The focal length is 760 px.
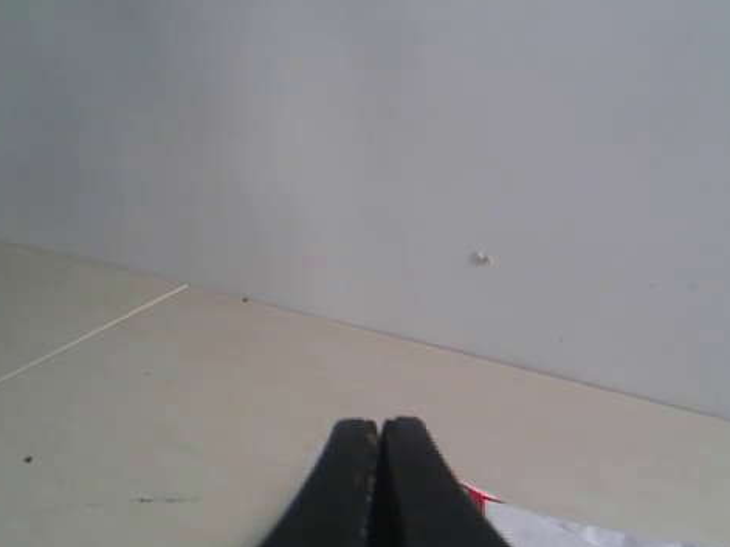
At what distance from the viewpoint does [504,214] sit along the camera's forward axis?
77.1 cm

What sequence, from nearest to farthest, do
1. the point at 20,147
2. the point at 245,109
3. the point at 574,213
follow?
the point at 574,213, the point at 245,109, the point at 20,147

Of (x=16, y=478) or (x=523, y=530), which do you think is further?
(x=16, y=478)

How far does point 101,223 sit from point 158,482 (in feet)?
2.027

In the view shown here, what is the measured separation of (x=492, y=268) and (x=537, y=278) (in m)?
0.052

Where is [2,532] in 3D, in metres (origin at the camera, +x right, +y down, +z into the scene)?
(-0.317, 0.226, 0.681)

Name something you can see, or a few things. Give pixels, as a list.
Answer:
- red logo (479, 498)

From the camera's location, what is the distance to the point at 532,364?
84.0 centimetres

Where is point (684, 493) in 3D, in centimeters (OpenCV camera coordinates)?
(26.0, 17.9, 62.7)

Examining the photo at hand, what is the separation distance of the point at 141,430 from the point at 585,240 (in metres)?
0.491

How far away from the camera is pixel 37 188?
51.06 inches

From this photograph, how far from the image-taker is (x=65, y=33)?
1050 mm

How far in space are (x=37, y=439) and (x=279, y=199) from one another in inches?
15.14

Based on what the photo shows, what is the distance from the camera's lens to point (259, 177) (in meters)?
0.960

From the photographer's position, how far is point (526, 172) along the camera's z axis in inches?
28.92

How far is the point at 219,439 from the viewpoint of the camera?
2.544ft

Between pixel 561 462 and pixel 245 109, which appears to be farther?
pixel 245 109

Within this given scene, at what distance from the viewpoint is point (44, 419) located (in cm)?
84.5
